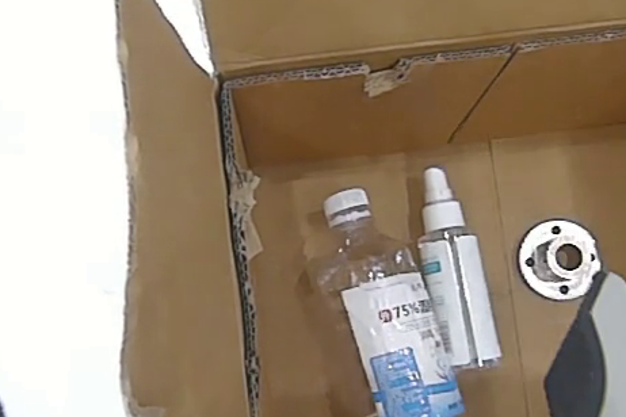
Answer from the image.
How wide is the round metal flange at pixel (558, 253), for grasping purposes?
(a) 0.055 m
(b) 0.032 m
(a)
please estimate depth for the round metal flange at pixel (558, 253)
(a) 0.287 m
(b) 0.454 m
(b)
